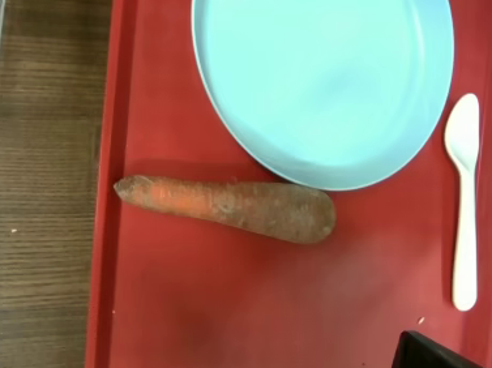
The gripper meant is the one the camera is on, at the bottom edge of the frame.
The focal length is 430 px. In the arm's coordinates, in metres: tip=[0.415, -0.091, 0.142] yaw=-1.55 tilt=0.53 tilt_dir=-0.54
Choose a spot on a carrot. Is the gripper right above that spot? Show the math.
Carrot: pixel (282, 210)
Where the gripper would land: (108, 260)
Error right in the picture ≈ 0.094 m
Error up in the picture ≈ 0.029 m
Picture right, in the arm's axes = (cos(yaw), sin(yaw)) = (cos(-1.55), sin(-1.55)) = (0.021, -1.000)
Picture up, in the arm's axes = (-sin(yaw), cos(yaw)) = (1.000, 0.021)
Move = error right × picture right + error up × picture up = 0.094 × (0.021, -1.000) + 0.029 × (1.000, 0.021) = (0.031, -0.093) m
New position = tip + move = (0.415, -0.091) + (0.031, -0.093) = (0.446, -0.184) m
Distance to move = √(0.031² + (-0.093)²) = 0.098 m
Lined up (within 0.02 m)? 0.098 ≥ 0.02, so no
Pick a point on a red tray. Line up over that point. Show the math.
Red tray: pixel (247, 324)
Where the gripper would land: (108, 260)
Error right in the picture ≈ 0.087 m
Error up in the picture ≈ -0.044 m
Picture right, in the arm's axes = (cos(yaw), sin(yaw)) = (cos(-1.55), sin(-1.55)) = (0.021, -1.000)
Picture up, in the arm's axes = (-sin(yaw), cos(yaw)) = (1.000, 0.021)
Move = error right × picture right + error up × picture up = 0.087 × (0.021, -1.000) + (-0.044) × (1.000, 0.021) = (-0.042, -0.088) m
New position = tip + move = (0.415, -0.091) + (-0.042, -0.088) = (0.373, -0.179) m
Distance to move = √((-0.042)² + (-0.088)²) = 0.098 m
Lined up before the move (within 0.02 m)? 0.098 ≥ 0.02, so no
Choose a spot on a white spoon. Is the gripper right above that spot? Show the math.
White spoon: pixel (465, 119)
Where the gripper would land: (108, 260)
Error right in the picture ≈ 0.249 m
Error up in the picture ≈ 0.095 m
Picture right, in the arm's axes = (cos(yaw), sin(yaw)) = (cos(-1.55), sin(-1.55)) = (0.021, -1.000)
Picture up, in the arm's axes = (-sin(yaw), cos(yaw)) = (1.000, 0.021)
Move = error right × picture right + error up × picture up = 0.249 × (0.021, -1.000) + 0.095 × (1.000, 0.021) = (0.100, -0.247) m
New position = tip + move = (0.415, -0.091) + (0.100, -0.247) = (0.515, -0.338) m
Distance to move = √(0.100² + (-0.247)²) = 0.266 m
Lined up (within 0.02 m)? 0.266 ≥ 0.02, so no
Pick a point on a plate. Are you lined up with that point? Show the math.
Plate: pixel (325, 39)
Where the gripper would land: (108, 260)
Error right in the picture ≈ 0.135 m
Error up in the picture ≈ 0.139 m
Picture right, in the arm's axes = (cos(yaw), sin(yaw)) = (cos(-1.55), sin(-1.55)) = (0.021, -1.000)
Picture up, in the arm's axes = (-sin(yaw), cos(yaw)) = (1.000, 0.021)
Move = error right × picture right + error up × picture up = 0.135 × (0.021, -1.000) + 0.139 × (1.000, 0.021) = (0.142, -0.132) m
New position = tip + move = (0.415, -0.091) + (0.142, -0.132) = (0.557, -0.223) m
Distance to move = √(0.142² + (-0.132)²) = 0.194 m
Lined up (within 0.02 m)? 0.194 ≥ 0.02, so no
